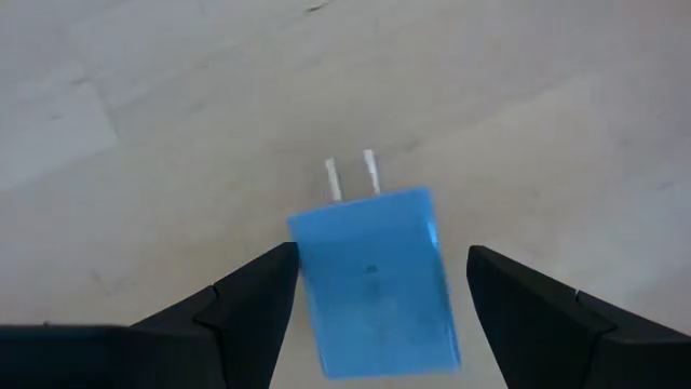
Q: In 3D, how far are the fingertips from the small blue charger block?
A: 0.4 in
